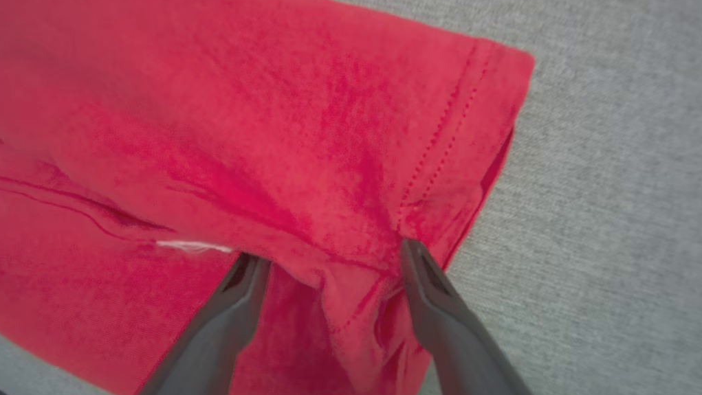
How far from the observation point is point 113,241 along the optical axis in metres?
0.121

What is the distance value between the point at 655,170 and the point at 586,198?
0.91 inches

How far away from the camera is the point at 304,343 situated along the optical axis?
11.2 centimetres

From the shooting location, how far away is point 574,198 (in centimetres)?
11.1

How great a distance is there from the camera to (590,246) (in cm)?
10.9

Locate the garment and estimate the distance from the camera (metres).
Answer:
[158,106], 0.111 metres

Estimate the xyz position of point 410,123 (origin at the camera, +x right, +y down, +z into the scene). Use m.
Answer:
(0.017, -0.021, 0.100)

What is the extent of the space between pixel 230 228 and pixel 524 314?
0.323ft

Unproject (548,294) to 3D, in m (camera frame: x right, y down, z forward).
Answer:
(0.062, 0.031, 0.109)

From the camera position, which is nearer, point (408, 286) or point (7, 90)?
point (408, 286)

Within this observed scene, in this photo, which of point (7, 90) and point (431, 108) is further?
point (7, 90)

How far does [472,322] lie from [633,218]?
0.073m

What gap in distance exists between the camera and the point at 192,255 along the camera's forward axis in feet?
0.390

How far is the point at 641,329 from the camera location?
0.106 metres

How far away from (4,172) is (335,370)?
0.159m

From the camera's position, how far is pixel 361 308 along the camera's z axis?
100mm

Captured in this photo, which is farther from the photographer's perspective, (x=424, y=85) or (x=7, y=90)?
(x=7, y=90)

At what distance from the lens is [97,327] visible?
121mm
